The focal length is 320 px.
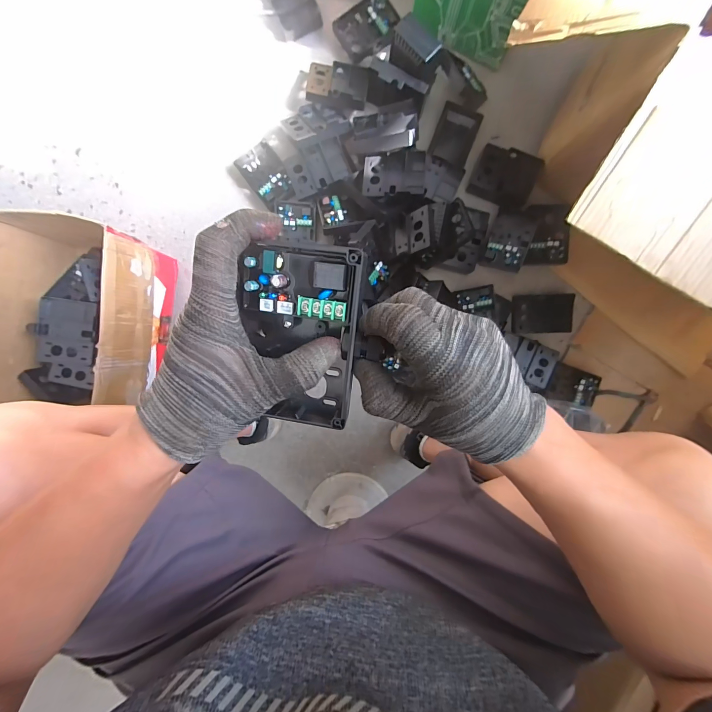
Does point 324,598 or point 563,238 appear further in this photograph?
point 563,238

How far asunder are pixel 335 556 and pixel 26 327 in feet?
2.29

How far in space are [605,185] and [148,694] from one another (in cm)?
62.4

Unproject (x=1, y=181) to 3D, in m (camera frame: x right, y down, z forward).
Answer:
(-0.778, -0.383, 0.698)

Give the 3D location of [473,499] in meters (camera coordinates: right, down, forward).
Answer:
(0.141, 0.173, 0.382)

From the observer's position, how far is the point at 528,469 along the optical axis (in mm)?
228

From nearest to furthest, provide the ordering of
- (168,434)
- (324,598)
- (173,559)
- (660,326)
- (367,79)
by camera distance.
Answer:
(168,434) → (324,598) → (173,559) → (367,79) → (660,326)

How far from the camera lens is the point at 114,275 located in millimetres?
543

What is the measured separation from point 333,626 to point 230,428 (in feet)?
0.66

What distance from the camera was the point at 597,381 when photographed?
0.70 meters

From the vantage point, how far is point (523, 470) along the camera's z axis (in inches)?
9.04

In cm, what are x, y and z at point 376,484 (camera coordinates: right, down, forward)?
(4.9, 29.7, 73.9)

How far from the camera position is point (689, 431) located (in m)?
0.70

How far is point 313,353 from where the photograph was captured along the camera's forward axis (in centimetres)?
20.0

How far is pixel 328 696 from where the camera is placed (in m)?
0.22

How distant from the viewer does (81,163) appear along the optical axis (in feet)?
2.26

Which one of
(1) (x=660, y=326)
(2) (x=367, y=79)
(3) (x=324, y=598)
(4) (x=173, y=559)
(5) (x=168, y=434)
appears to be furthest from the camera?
(1) (x=660, y=326)

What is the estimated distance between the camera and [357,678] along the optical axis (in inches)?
9.49

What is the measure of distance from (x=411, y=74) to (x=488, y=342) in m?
0.69

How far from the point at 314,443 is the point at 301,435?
3.4 centimetres

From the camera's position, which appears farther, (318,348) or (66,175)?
(66,175)

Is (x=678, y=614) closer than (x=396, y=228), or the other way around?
(x=678, y=614)

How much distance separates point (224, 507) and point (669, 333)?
3.153 feet
